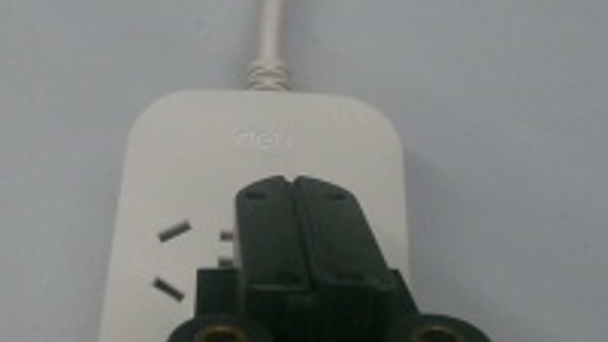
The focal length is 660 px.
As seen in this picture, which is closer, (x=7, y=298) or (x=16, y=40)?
(x=7, y=298)

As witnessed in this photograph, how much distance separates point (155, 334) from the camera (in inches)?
5.30

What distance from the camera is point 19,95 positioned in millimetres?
194

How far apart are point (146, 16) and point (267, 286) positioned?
0.158 meters

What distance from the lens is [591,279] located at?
186 millimetres

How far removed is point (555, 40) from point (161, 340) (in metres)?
0.159

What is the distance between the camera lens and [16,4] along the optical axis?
20.9 cm

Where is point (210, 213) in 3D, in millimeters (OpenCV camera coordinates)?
(-22, 10, 149)

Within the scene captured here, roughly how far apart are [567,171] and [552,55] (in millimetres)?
41

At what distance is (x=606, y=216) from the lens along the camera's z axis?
195 mm

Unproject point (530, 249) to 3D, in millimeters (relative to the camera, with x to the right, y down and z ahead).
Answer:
(61, 22, 188)

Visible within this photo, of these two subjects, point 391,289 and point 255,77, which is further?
point 255,77

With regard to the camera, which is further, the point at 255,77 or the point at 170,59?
the point at 170,59

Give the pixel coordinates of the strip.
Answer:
(261, 177)

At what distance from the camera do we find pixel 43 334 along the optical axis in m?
0.163

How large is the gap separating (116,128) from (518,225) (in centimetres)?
11.8

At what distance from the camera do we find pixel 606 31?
22.6cm

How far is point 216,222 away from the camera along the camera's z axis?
0.485 feet
